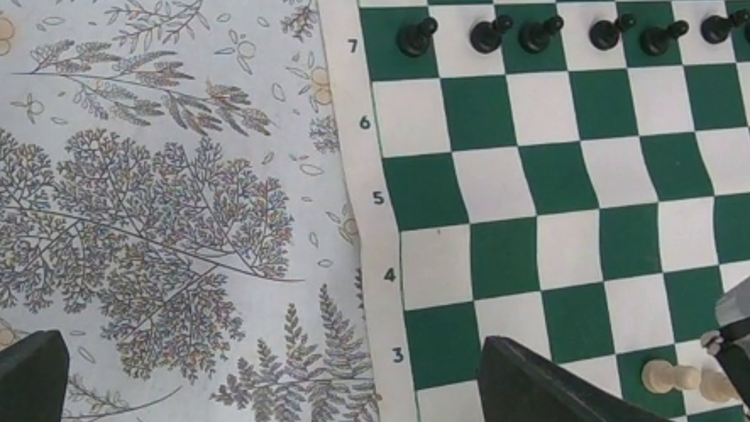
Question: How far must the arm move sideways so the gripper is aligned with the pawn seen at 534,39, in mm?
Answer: Right: 126 mm

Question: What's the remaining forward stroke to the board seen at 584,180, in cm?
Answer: 18.8 cm

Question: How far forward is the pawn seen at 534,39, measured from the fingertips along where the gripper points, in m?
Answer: 0.239 m

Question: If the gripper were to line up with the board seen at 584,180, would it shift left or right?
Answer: Right

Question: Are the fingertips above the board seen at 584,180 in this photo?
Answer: No

